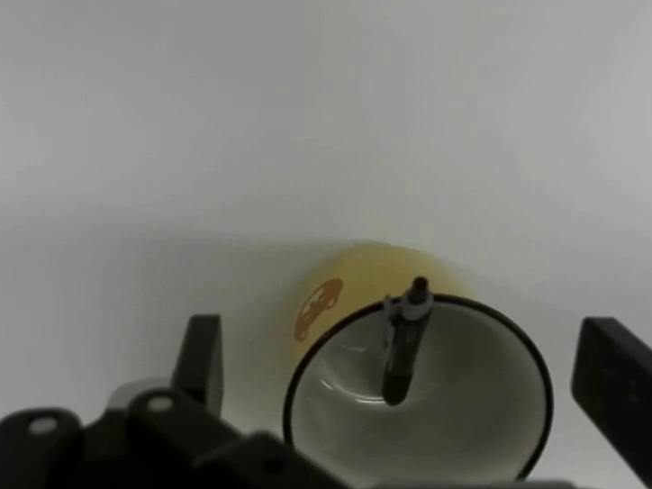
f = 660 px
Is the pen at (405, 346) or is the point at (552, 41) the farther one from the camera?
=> The point at (552, 41).
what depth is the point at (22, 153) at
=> 27.3 centimeters.
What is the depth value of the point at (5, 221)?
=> 28.0 centimeters.
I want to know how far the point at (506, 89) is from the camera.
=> 28.6 centimeters.
